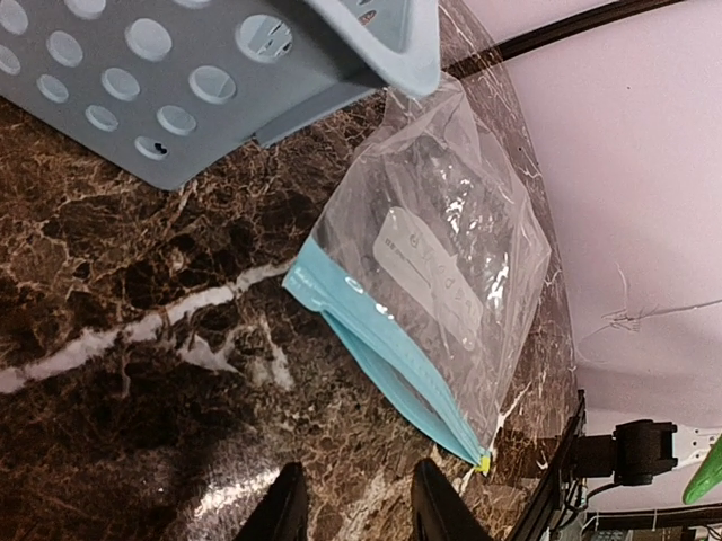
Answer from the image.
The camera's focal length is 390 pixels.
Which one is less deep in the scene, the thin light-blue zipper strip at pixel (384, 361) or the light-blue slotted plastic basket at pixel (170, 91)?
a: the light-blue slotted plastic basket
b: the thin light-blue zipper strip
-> a: the light-blue slotted plastic basket
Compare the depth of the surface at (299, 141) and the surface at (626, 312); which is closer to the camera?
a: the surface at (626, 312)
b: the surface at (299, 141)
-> b: the surface at (299, 141)
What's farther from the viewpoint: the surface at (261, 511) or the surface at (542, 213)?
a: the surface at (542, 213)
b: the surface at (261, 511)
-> a: the surface at (542, 213)
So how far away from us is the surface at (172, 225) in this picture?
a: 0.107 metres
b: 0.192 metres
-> a: 0.107 metres
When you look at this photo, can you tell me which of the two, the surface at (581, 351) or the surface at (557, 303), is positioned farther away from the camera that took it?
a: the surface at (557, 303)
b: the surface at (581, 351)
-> b: the surface at (581, 351)
